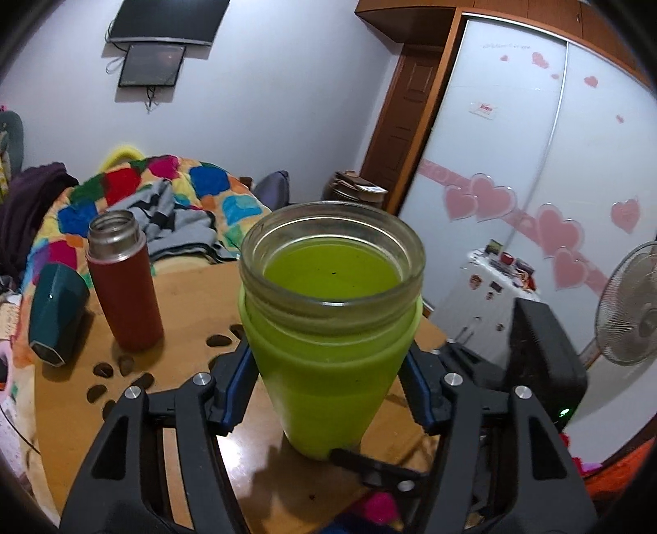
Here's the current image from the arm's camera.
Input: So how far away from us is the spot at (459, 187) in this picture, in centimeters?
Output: It's roughly 125.5 cm from the lens.
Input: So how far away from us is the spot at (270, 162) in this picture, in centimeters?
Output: It's roughly 194.9 cm from the lens.
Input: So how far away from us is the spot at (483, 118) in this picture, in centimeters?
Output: It's roughly 104.0 cm from the lens.
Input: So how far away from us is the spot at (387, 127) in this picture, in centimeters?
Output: It's roughly 220.1 cm from the lens.
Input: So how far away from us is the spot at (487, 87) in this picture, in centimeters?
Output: It's roughly 95.5 cm from the lens.
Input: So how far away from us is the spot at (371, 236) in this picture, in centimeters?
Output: It's roughly 8.9 cm from the lens.
